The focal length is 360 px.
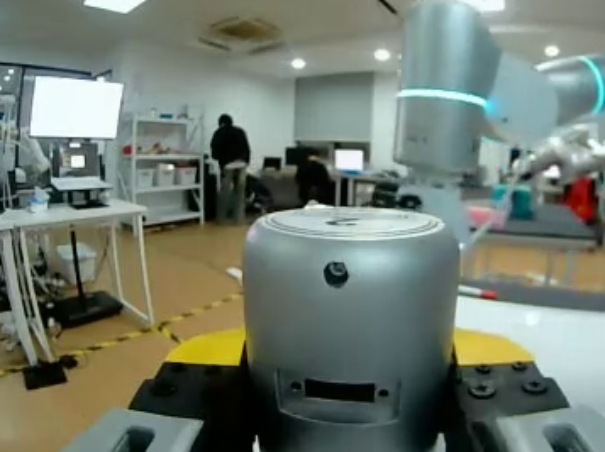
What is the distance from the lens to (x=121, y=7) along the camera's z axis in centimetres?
296.4

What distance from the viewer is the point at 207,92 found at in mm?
5138

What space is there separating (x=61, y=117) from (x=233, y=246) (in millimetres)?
2518

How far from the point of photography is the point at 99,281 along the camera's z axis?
263.3cm

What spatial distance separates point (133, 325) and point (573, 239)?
2437mm

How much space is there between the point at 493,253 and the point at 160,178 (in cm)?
417.6

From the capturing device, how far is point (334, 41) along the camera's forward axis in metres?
4.199

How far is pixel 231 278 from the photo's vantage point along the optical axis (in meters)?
3.032

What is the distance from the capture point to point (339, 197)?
5690mm

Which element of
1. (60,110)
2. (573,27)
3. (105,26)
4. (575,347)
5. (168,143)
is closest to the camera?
(575,347)

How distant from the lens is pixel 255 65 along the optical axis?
208.14 inches

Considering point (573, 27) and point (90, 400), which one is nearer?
point (90, 400)

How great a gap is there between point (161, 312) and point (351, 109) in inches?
176.18

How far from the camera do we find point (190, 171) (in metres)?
4.940

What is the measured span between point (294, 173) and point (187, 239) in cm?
254.2

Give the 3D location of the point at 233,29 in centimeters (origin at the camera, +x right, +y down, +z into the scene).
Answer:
(-94.5, -239.8, 395.0)

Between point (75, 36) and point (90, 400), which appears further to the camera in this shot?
point (75, 36)

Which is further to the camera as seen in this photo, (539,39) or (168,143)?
(168,143)

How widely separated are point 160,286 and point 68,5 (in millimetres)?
3171

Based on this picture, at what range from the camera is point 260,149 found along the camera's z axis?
6.034m

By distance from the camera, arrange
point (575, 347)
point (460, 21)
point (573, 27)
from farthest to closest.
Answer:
point (573, 27), point (575, 347), point (460, 21)

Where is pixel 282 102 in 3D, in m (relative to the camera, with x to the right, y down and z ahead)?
(-0.401, -2.201, 6.186)

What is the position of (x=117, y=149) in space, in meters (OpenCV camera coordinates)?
(-2.548, -0.936, 4.364)
